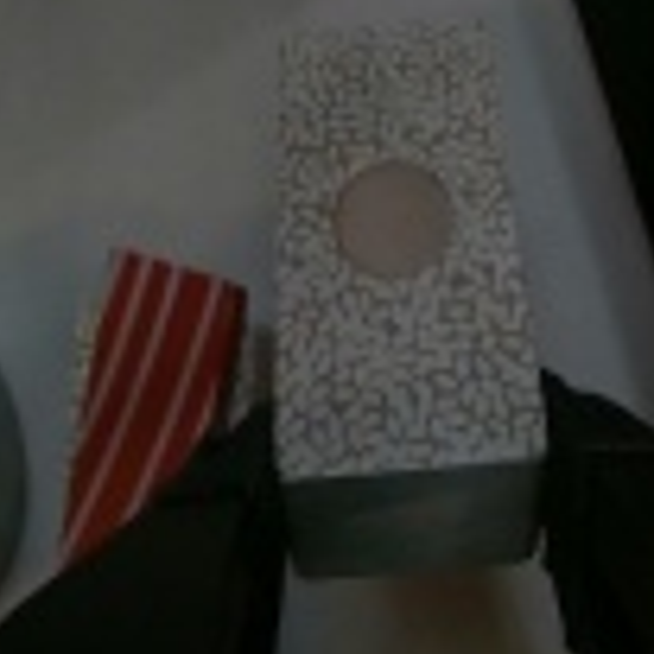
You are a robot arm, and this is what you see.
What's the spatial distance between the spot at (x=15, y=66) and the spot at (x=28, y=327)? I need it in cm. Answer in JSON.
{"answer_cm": 4.7}

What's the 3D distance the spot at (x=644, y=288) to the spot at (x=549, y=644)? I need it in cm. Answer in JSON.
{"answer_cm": 6.0}

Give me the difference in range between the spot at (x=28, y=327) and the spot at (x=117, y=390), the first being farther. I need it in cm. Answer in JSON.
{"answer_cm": 5.5}

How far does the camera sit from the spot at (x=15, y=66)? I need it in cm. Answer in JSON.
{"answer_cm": 23.9}

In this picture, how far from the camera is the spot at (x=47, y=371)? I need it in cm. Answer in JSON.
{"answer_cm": 23.1}

